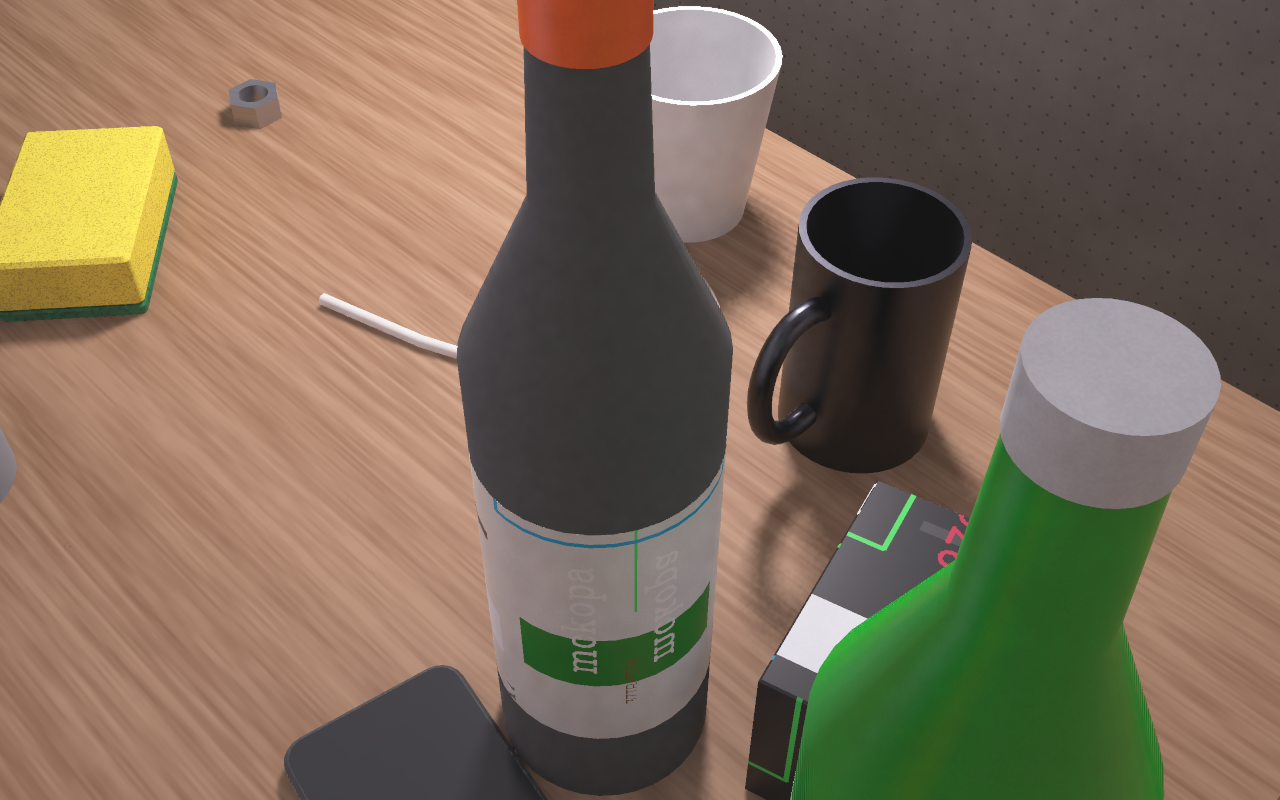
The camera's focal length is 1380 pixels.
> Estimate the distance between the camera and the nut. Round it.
About 0.75 meters
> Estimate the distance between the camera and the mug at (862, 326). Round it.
About 0.53 meters
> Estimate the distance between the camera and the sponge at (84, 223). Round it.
About 0.65 meters
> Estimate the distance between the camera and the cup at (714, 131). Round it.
About 0.64 meters
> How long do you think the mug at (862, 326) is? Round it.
About 0.12 meters
